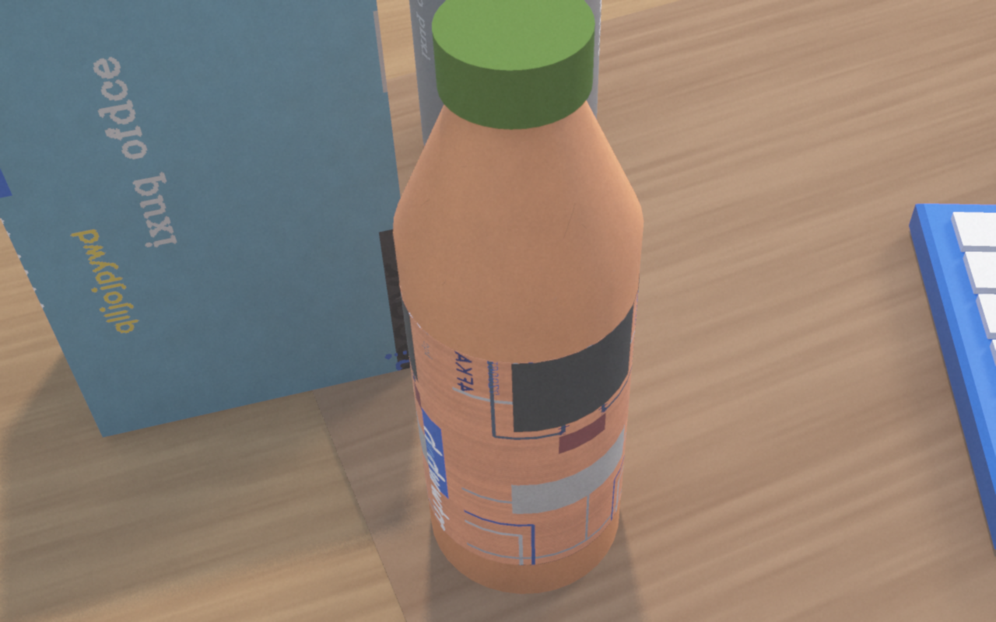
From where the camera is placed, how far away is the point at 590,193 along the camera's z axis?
0.737 ft

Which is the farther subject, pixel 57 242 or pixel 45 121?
pixel 57 242

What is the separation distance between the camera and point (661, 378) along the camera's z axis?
36.0 cm

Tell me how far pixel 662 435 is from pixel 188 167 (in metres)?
0.16

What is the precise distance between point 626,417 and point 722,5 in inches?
11.00

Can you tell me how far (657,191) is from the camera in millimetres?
420

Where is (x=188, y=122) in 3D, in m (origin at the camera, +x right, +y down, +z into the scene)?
(-0.075, -0.046, 0.279)

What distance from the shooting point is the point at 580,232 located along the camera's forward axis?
225 mm

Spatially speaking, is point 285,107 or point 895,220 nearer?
point 285,107

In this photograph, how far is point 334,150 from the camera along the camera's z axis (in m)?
0.30

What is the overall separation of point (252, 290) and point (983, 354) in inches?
8.53

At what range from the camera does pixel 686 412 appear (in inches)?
13.79

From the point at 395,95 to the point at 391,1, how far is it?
0.233 ft

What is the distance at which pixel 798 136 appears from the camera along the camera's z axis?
44.0cm

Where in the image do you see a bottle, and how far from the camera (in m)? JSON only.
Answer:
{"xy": [520, 297], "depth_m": 0.227}

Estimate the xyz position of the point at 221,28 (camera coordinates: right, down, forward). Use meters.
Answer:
(-0.063, -0.065, 0.263)

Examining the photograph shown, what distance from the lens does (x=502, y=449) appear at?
0.26 m

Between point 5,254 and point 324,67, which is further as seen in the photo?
point 5,254
